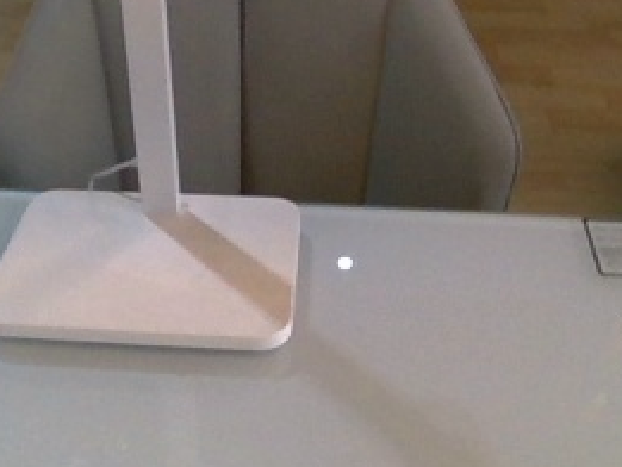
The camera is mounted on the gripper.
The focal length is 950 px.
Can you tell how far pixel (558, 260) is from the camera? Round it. 30 inches.
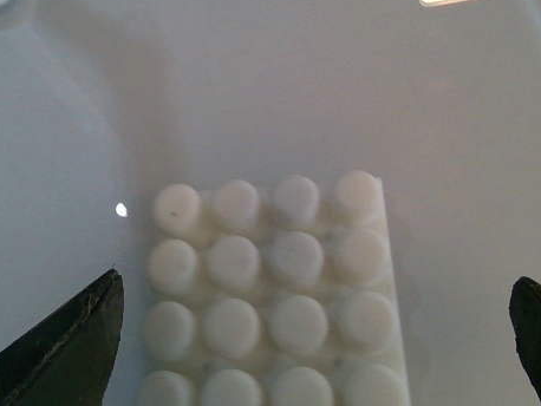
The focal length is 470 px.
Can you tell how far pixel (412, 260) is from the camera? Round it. 9 inches.
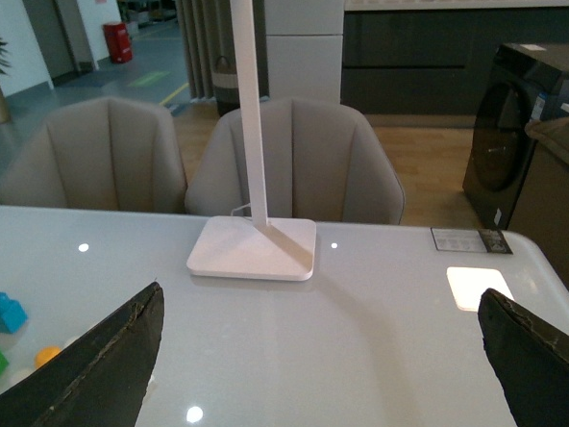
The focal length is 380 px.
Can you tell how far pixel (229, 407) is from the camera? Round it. 19 inches.
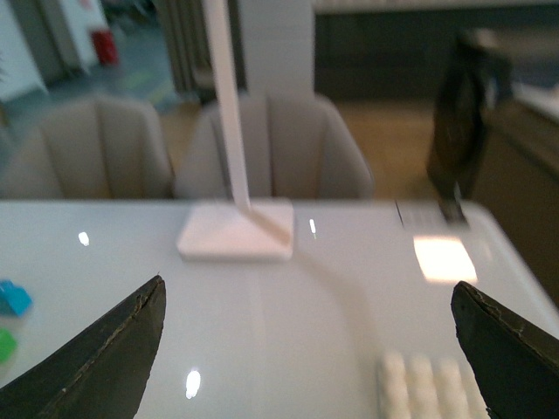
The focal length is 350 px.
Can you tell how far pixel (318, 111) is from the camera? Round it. 36 inches.
